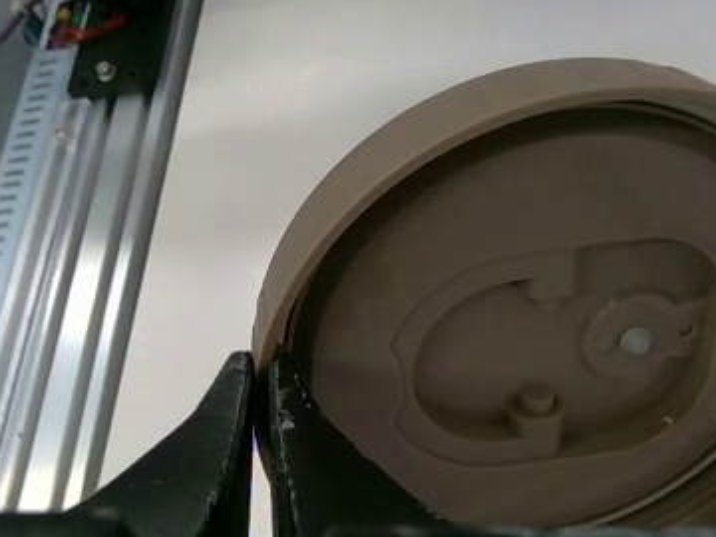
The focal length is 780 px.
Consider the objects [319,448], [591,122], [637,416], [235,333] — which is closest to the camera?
[319,448]

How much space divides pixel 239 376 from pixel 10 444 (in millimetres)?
357

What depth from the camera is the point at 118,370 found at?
43.8 cm

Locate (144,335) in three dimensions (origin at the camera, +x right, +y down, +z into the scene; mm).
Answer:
(-124, 39, 443)

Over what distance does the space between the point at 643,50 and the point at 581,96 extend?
0.34m

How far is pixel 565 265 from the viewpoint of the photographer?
15.3cm

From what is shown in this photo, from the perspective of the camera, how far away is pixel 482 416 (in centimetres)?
17.0

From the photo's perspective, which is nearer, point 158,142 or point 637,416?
point 637,416

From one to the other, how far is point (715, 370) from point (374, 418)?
2.77 inches

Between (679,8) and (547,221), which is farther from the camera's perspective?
(679,8)

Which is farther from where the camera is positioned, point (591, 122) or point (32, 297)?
point (32, 297)

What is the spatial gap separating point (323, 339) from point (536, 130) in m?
0.06

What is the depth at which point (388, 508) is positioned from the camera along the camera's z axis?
0.08 m

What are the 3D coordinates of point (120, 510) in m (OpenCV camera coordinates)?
(-0.025, 0.025, 0.079)

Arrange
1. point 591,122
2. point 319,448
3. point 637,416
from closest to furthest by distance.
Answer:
point 319,448
point 591,122
point 637,416

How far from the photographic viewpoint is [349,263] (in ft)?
0.48

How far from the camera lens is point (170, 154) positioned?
499 mm

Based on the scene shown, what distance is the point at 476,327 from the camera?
0.523ft

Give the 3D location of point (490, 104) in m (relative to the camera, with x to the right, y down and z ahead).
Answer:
(0.021, -0.027, 0.130)

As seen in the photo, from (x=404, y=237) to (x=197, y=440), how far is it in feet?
0.20

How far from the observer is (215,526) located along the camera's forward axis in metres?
0.08

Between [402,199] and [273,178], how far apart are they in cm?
33.2

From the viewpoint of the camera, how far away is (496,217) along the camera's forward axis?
14.6 cm
